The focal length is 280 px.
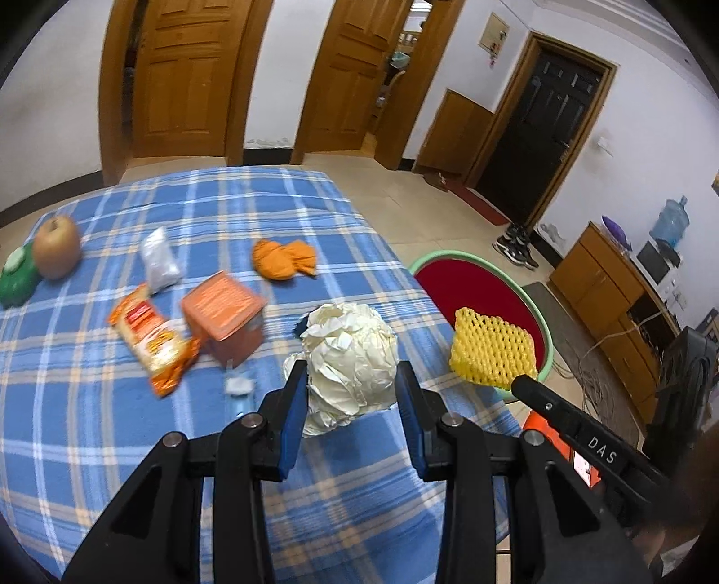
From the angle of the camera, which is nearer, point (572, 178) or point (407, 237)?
point (407, 237)

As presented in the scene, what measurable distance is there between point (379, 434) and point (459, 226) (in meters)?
1.883

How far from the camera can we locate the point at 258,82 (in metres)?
1.201

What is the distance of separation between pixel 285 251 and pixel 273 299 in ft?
0.167

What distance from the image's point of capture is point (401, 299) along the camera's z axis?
292 millimetres

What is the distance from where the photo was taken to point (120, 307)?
17.5cm

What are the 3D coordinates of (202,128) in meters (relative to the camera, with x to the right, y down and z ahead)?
(-1.060, -1.165, 1.433)

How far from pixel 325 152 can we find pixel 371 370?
242.4cm

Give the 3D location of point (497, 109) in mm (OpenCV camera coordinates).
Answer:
(1423, -1888, 2041)

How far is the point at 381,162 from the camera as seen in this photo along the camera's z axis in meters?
2.299

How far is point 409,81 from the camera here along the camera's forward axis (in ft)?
5.657

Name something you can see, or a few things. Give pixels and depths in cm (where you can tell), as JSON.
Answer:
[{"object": "brown apple", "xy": [55, 246]}, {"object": "flat orange snack wrapper", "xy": [150, 341], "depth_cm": 15.7}, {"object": "small clear plastic bag", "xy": [158, 262]}, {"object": "counter", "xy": [90, 404]}, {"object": "twisted orange bag", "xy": [280, 260], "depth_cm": 25.0}, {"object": "orange carton", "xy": [225, 315], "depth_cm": 16.8}]

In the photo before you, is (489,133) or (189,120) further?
(489,133)

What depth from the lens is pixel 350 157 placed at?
7.139 ft

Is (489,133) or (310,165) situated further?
(489,133)

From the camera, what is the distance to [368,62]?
1.652m

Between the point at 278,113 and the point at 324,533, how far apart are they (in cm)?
192.5

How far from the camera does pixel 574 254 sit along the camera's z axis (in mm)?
1402
